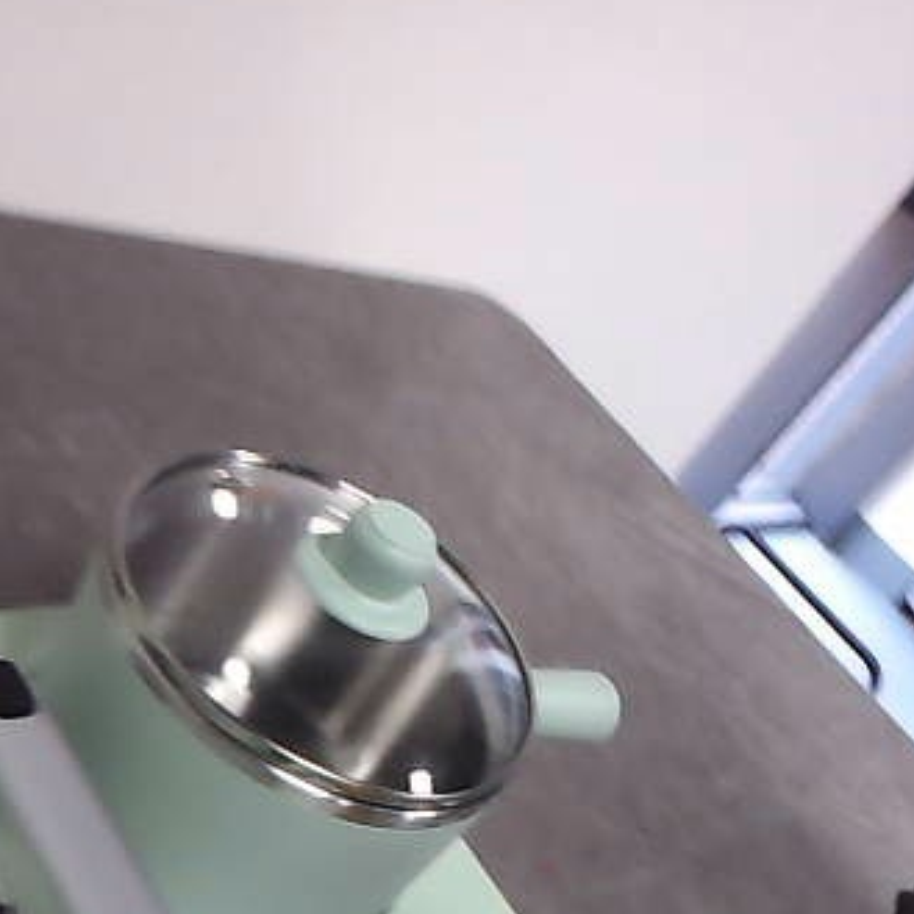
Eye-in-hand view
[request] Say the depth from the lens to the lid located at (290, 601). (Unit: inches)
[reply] 15.6 in
